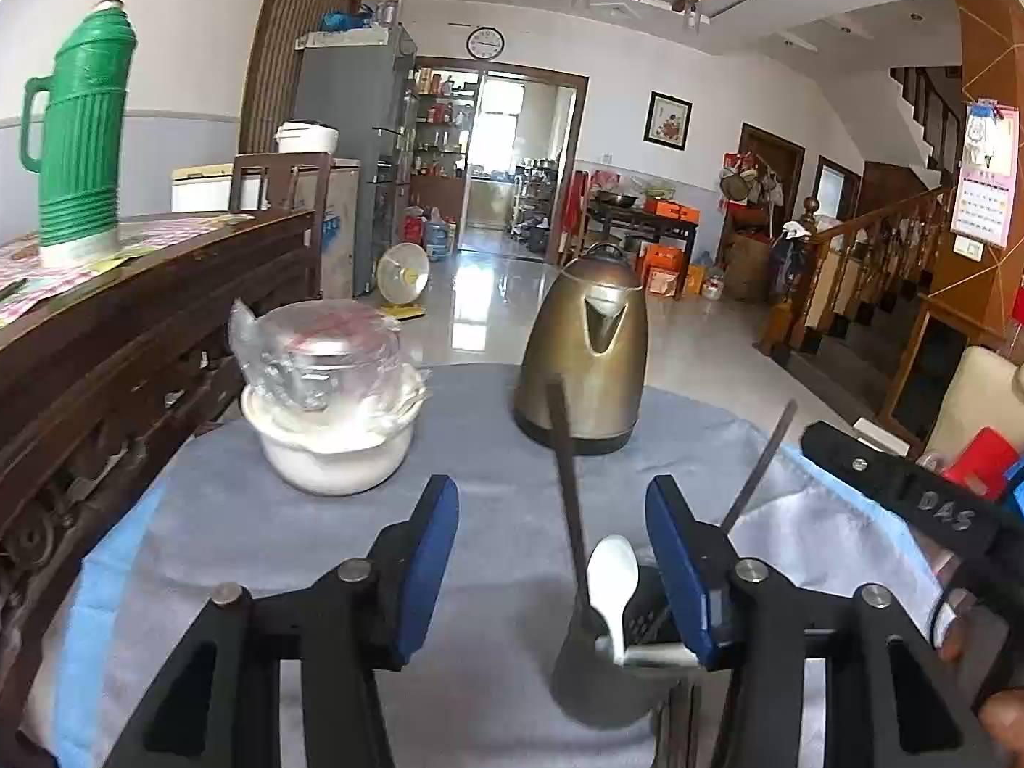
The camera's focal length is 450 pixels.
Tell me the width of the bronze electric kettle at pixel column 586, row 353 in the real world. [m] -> 0.133 meters
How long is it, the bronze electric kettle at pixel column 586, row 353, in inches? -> 8.0 inches
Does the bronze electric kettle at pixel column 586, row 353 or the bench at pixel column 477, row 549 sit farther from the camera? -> The bronze electric kettle
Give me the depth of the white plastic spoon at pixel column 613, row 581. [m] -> 0.202 meters
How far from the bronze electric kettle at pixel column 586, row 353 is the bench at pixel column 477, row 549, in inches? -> 8.7 inches
